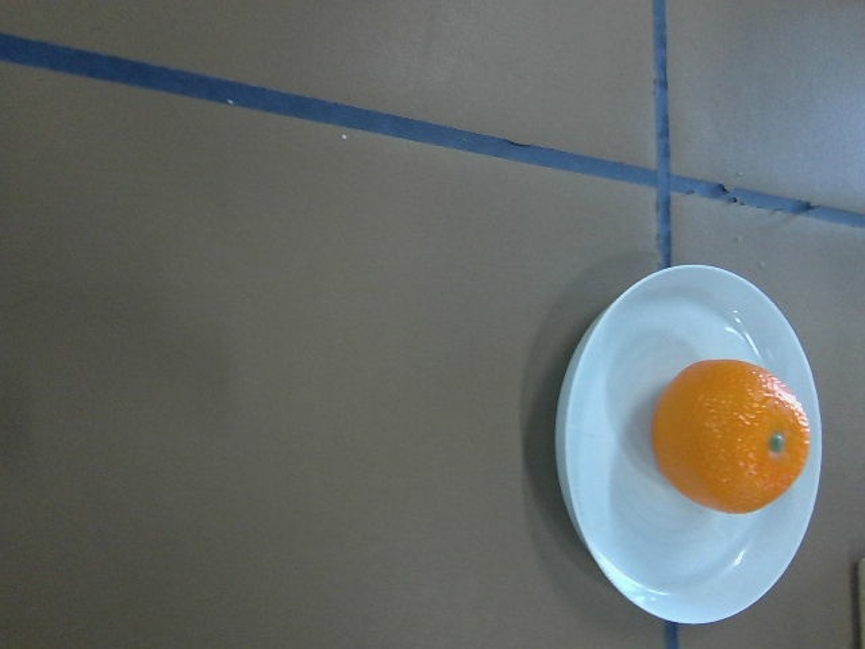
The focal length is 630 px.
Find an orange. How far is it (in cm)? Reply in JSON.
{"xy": [731, 436], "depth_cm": 30.4}
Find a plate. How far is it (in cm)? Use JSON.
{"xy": [692, 564], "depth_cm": 34.9}
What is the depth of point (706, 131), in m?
0.377
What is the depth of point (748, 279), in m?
0.387
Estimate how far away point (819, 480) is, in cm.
40.6
